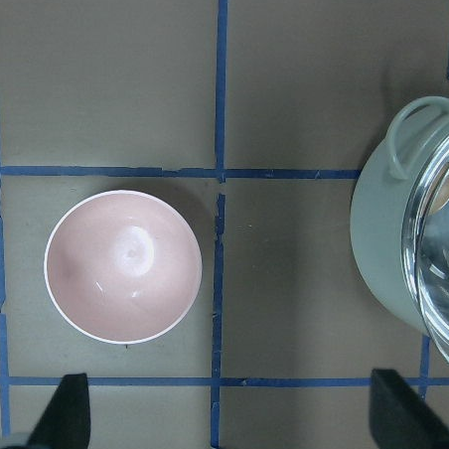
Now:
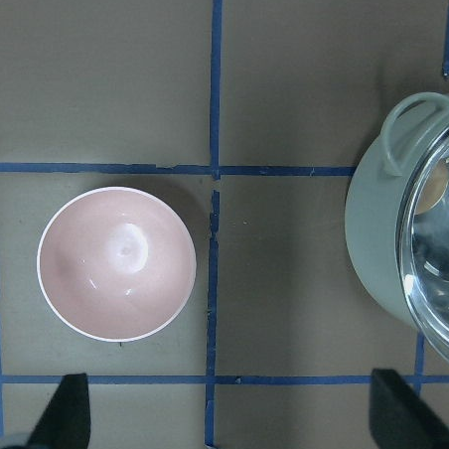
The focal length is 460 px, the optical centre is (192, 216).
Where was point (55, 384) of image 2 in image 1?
[57, 385]
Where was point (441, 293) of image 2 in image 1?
[447, 295]
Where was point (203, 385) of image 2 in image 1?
[208, 388]
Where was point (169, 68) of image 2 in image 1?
[175, 71]
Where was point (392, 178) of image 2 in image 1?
[398, 181]
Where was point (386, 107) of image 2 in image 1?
[392, 110]
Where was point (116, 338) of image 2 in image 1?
[122, 340]
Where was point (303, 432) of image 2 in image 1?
[308, 434]
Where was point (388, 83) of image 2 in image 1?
[394, 87]
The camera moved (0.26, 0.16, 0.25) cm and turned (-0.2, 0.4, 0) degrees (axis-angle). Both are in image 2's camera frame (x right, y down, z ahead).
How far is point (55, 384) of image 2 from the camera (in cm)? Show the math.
Match in image 1: (57, 385)
Lens distortion: small
Corrected for the turn = (57, 385) rotated by (0.2, -0.4, 0) degrees = (54, 384)
Parallax in x = 54 - 55 = -1 px, too small to triangulate
Depth by eye ≈ 51.7 cm
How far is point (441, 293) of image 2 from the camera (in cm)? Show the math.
Match in image 1: (447, 295)
Lens distortion: small
Corrected for the turn = (447, 295) rotated by (0.2, -0.4, 0) degrees = (443, 293)
Parallax in x = 443 - 441 = 2 px, too small to triangulate
Depth by eye ≈ 45.6 cm
